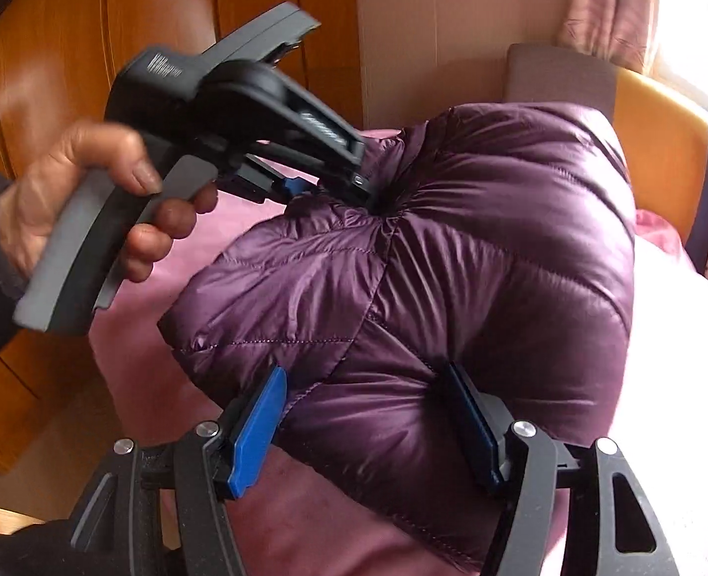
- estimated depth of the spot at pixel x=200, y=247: 33cm
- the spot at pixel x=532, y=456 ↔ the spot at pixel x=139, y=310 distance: 32cm
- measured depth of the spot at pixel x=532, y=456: 6cm
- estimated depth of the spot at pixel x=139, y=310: 25cm
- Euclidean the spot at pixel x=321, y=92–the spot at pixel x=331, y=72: 12cm
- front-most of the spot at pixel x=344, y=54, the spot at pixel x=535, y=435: the spot at pixel x=535, y=435
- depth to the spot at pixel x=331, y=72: 118cm
